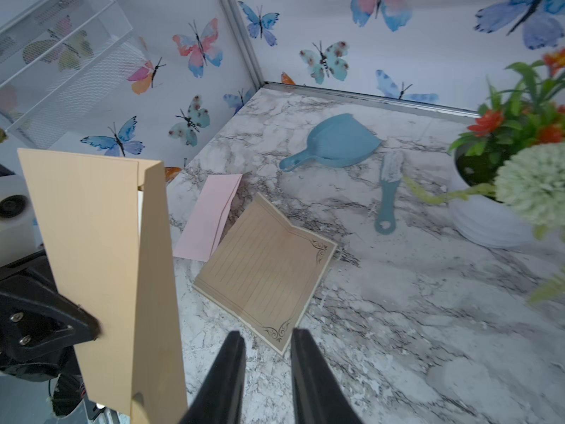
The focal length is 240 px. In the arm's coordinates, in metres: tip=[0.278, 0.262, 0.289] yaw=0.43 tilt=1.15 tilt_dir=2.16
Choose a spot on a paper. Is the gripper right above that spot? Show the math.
Paper: pixel (261, 274)
Going straight down, the gripper lands at: (338, 388)
Offset right in the image ~ -0.106 m
Offset up in the image ~ 0.159 m
Image right, in the arm's axes = (cos(yaw), sin(yaw)) = (cos(0.43), sin(0.43)) = (0.909, 0.417)
Image up, in the arm's axes = (-sin(yaw), cos(yaw)) = (-0.417, 0.909)
Move = offset right * image right + offset up * image up = -0.106 * (0.909, 0.417) + 0.159 * (-0.417, 0.909) = (-0.163, 0.100) m
Target = tip + move = (0.278, 0.262) + (-0.163, 0.100) = (0.115, 0.362) m
Length of the move = sqrt((-0.163)**2 + 0.100**2) = 0.191 m
Lined up (within 0.02 m)? 0.191 >= 0.02, so no
